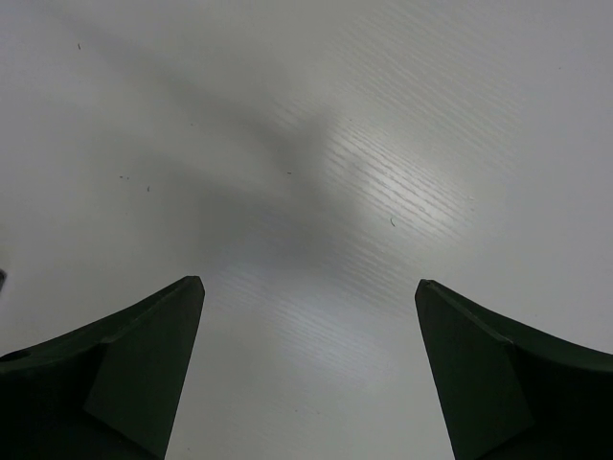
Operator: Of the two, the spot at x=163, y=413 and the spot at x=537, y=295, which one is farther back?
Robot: the spot at x=537, y=295
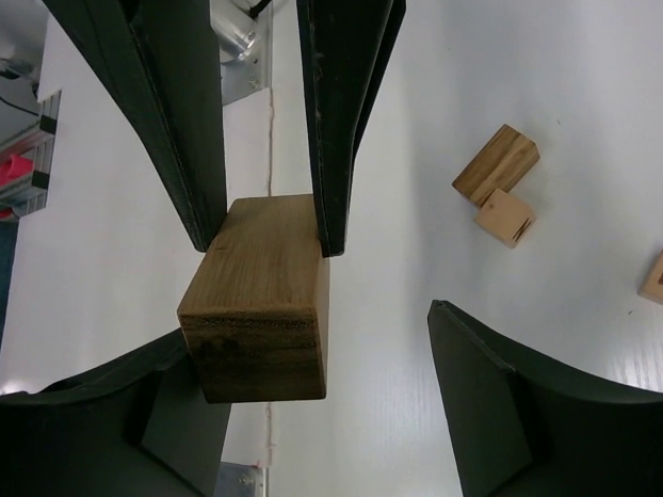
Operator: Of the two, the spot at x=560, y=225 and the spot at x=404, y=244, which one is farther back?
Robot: the spot at x=404, y=244
